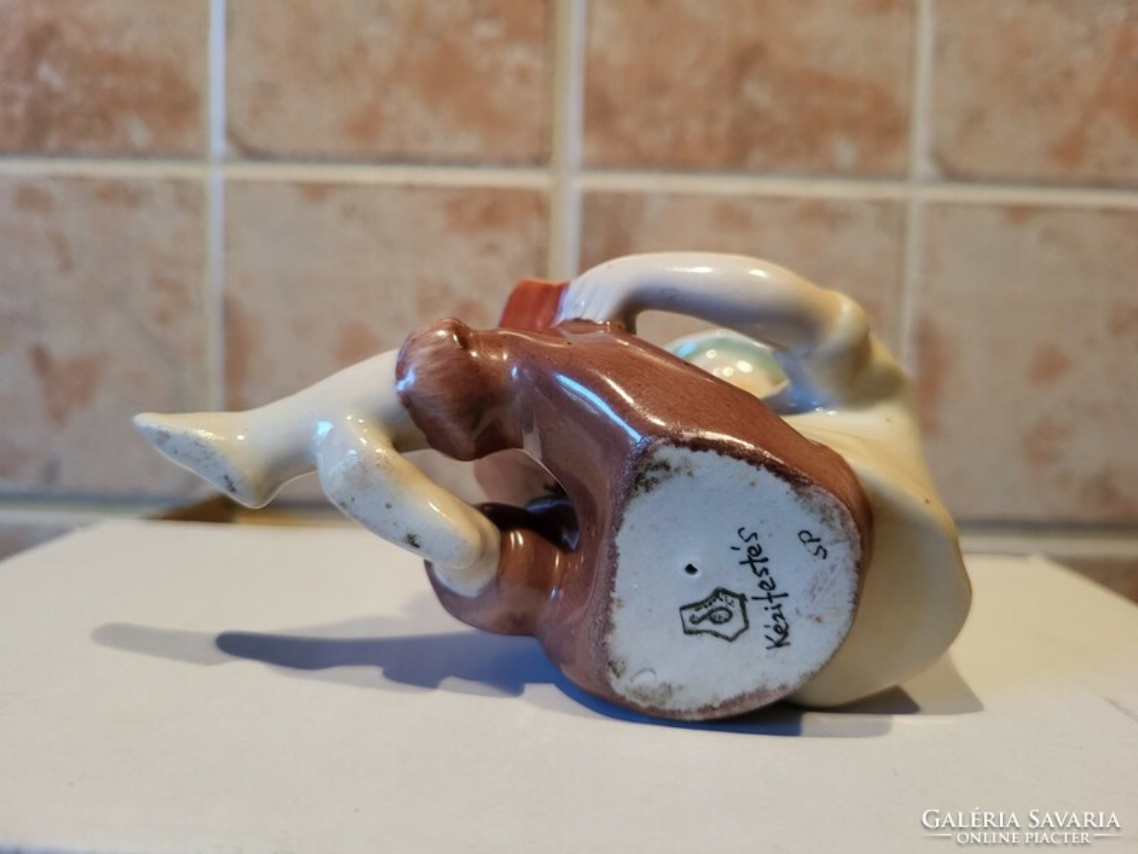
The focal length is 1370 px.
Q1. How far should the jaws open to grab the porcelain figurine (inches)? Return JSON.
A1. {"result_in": 2.8}

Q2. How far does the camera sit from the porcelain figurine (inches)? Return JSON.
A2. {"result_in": 8.0}

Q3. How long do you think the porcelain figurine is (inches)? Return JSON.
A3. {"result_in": 5.1}

